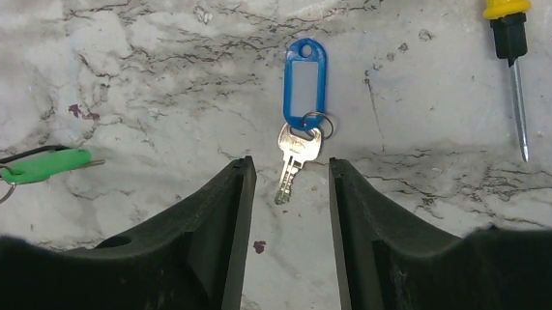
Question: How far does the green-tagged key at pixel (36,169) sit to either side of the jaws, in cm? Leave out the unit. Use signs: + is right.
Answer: -14.8

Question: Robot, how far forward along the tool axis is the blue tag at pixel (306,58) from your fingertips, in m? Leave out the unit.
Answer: 0.073

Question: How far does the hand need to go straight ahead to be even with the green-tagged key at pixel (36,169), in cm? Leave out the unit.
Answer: 3.6

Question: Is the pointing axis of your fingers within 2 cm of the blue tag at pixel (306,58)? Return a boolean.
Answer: True

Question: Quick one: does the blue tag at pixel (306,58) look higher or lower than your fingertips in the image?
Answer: Higher

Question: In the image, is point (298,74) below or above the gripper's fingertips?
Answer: Above

